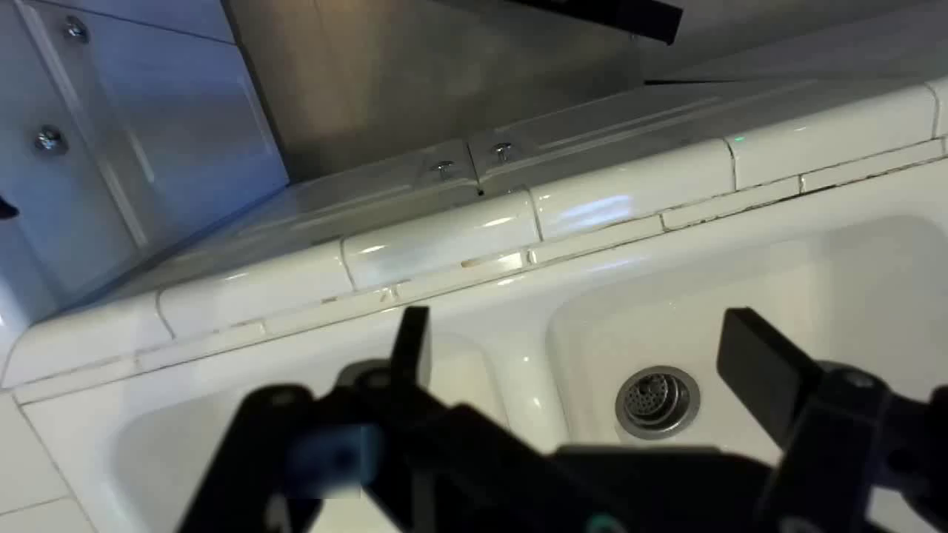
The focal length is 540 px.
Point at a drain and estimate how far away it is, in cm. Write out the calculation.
Pixel: (660, 394)
Edge pixels: (615, 403), (699, 403)
Size in the image = 699 − 615 = 84 px
Physical size ≈ 11.3 cm
Distance from the camera = focal length × physical size ÷ size in the image = 540 × 11.3 ÷ 84 = 72.6 cm
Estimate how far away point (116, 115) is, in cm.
65.4
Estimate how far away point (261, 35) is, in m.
1.190
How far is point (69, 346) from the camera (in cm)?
45.1
